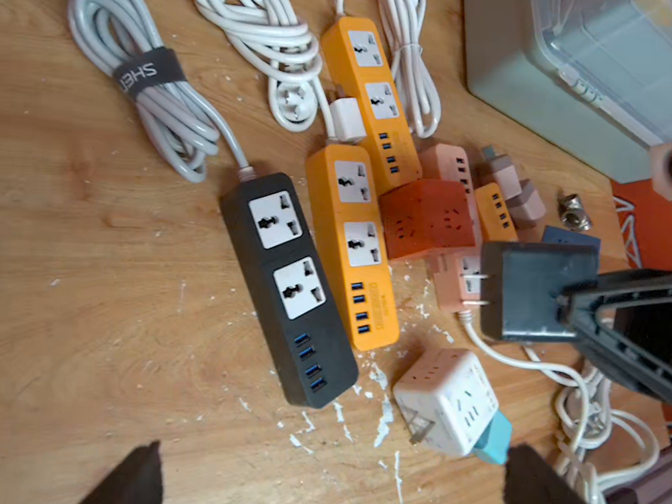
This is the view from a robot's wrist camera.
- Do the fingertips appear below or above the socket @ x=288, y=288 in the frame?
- The fingertips appear below the socket @ x=288, y=288 in the frame.
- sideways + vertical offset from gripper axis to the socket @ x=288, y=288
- Move the gripper 2.6 cm left and 9.0 cm down.
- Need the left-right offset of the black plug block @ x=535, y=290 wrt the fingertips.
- Best guess: 10.4 cm right.
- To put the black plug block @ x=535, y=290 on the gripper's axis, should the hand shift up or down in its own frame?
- Move the gripper down.
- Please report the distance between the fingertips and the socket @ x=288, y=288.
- My estimate: 21.1 cm.
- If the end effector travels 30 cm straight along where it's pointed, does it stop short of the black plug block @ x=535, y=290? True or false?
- false
